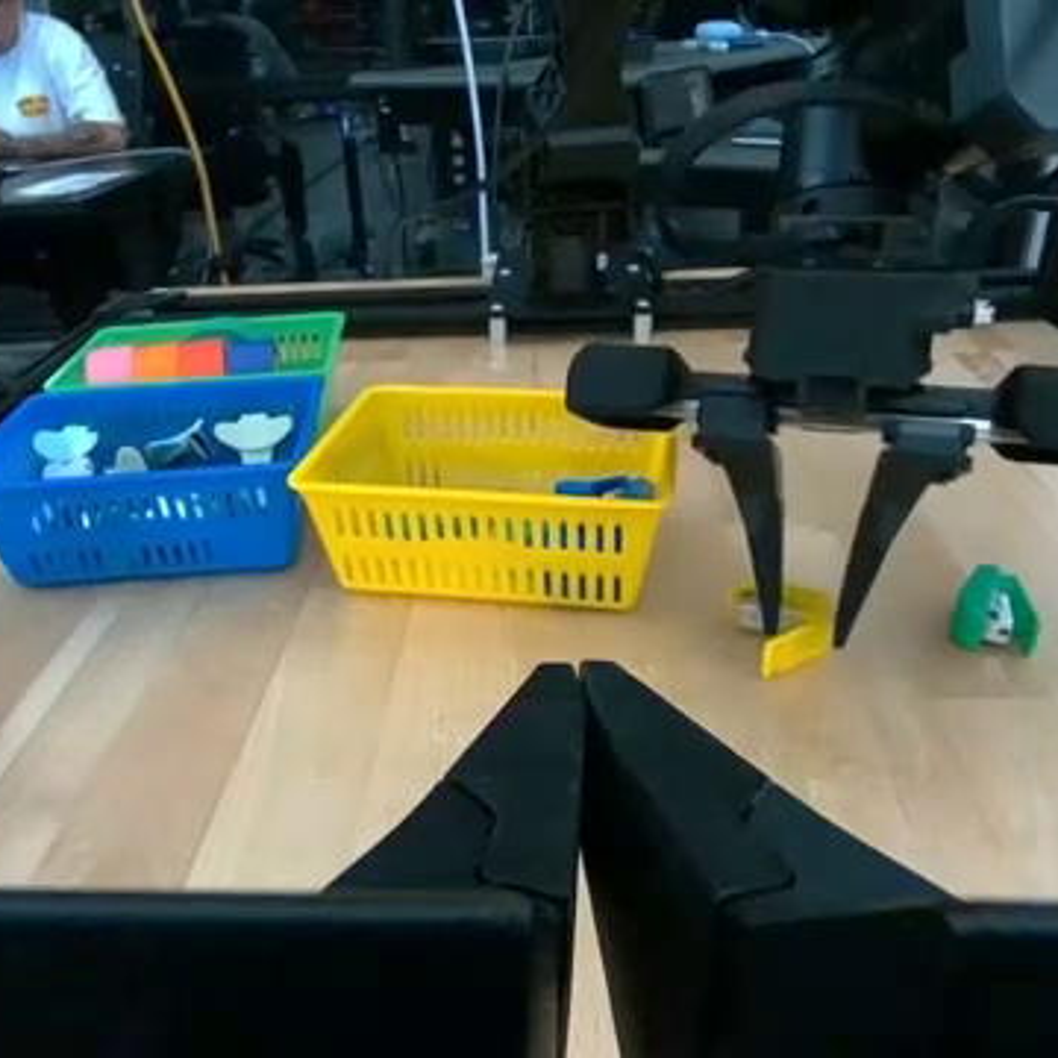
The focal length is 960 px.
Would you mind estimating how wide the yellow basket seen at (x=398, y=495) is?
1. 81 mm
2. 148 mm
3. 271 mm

2

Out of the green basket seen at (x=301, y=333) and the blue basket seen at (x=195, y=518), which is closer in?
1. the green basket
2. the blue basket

2

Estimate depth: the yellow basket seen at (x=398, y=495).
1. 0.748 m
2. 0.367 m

2

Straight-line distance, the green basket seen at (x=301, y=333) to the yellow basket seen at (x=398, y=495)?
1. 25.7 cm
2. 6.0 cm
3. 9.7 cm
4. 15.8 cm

1

